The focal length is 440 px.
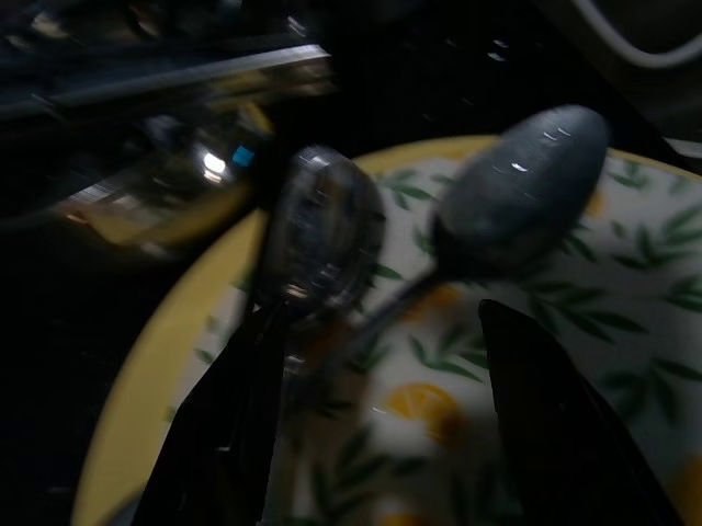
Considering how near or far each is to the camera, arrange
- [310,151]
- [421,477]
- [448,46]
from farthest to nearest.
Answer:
1. [448,46]
2. [310,151]
3. [421,477]

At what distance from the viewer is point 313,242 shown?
0.15m

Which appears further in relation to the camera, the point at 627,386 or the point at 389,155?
the point at 389,155

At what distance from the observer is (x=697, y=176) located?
145mm

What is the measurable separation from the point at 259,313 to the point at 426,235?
83 millimetres

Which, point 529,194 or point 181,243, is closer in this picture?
point 529,194

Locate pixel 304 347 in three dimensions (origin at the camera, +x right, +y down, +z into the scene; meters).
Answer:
(-0.015, 0.026, 0.145)

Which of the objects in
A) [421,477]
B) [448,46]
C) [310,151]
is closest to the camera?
[421,477]

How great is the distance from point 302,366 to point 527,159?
0.319 feet

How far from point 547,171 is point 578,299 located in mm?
42

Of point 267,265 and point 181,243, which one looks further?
point 181,243

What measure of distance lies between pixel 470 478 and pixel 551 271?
0.07 meters

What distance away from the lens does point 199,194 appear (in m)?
0.17

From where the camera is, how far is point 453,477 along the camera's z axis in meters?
0.12

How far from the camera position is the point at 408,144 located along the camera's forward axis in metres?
0.22

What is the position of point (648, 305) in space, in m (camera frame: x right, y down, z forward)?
(0.090, 0.011, 0.131)

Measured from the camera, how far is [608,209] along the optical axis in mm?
150

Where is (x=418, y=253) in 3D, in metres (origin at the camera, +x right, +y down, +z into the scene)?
(0.024, -0.006, 0.157)

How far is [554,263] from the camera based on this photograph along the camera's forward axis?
0.478 ft

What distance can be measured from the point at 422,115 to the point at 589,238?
4.51 inches

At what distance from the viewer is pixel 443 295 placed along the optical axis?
0.15 meters

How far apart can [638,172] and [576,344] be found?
0.07m

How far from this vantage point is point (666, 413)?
0.12m
